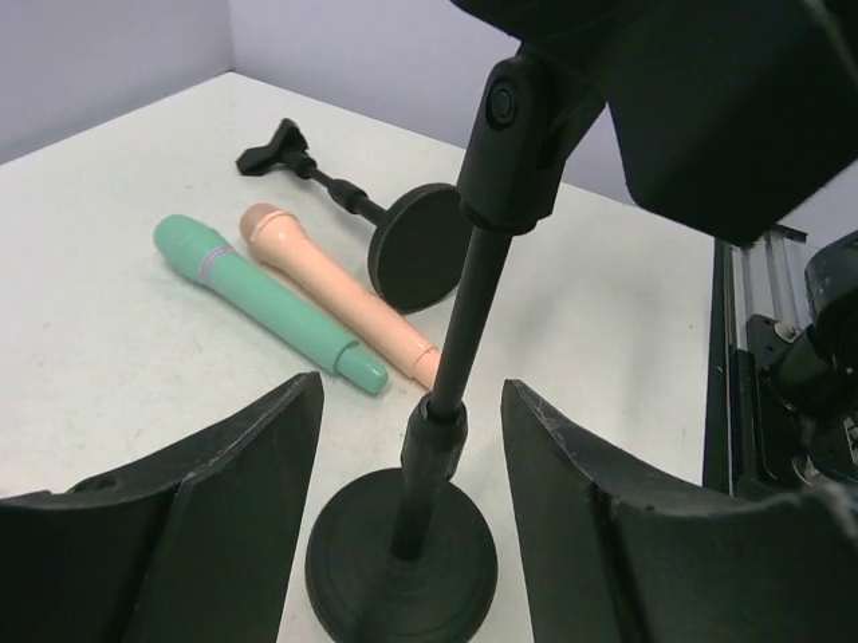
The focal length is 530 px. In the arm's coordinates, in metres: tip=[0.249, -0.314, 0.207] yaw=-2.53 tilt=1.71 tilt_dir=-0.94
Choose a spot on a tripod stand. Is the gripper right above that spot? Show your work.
Tripod stand: at (400, 552)
Spot straight below the gripper: (367, 615)
Offset right in the image: about 0.014 m
Offset up in the image: about 0.029 m
Image right, in the arm's axes = (cos(yaw), sin(yaw)) = (cos(-2.53), sin(-2.53)) = (-0.819, -0.574)
Image up, in the arm's axes = (-sin(yaw), cos(yaw)) = (0.574, -0.819)
Move = offset right * image right + offset up * image up = 0.014 * (-0.819, -0.574) + 0.029 * (0.574, -0.819) = (0.005, -0.032) m
Target = tip + move = (0.249, -0.314) + (0.005, -0.032) = (0.254, -0.346) m
Length of the move = sqrt(0.005^2 + (-0.032)^2) = 0.032 m
Lined up (within 0.02 m)? 0.032 >= 0.02, so no
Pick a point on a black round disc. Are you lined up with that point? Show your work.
Black round disc: at (373, 596)
Spot straight below the gripper: (367, 615)
Offset right in the image: about 0.002 m
Offset up in the image: about 0.010 m
Image right, in the arm's axes = (cos(yaw), sin(yaw)) = (cos(-2.53), sin(-2.53)) = (-0.819, -0.574)
Image up, in the arm's axes = (-sin(yaw), cos(yaw)) = (0.574, -0.819)
Move = offset right * image right + offset up * image up = 0.002 * (-0.819, -0.574) + 0.010 * (0.574, -0.819) = (0.004, -0.009) m
Target = tip + move = (0.249, -0.314) + (0.004, -0.009) = (0.253, -0.323) m
Length of the move = sqrt(0.004^2 + (-0.009)^2) = 0.010 m
Lined up (within 0.02 m)? 0.010 < 0.02, so yes
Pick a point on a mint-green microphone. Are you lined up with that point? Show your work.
Mint-green microphone: at (195, 248)
Spot straight below the gripper: (367, 615)
Offset right in the image: about -0.165 m
Offset up in the image: about 0.251 m
Image right, in the arm's axes = (cos(yaw), sin(yaw)) = (cos(-2.53), sin(-2.53)) = (-0.819, -0.574)
Image up, in the arm's axes = (-sin(yaw), cos(yaw)) = (0.574, -0.819)
Move = offset right * image right + offset up * image up = -0.165 * (-0.819, -0.574) + 0.251 * (0.574, -0.819) = (0.279, -0.111) m
Target = tip + move = (0.249, -0.314) + (0.279, -0.111) = (0.528, -0.425) m
Length of the move = sqrt(0.279^2 + (-0.111)^2) = 0.300 m
Lined up (within 0.02 m)? 0.300 >= 0.02, so no
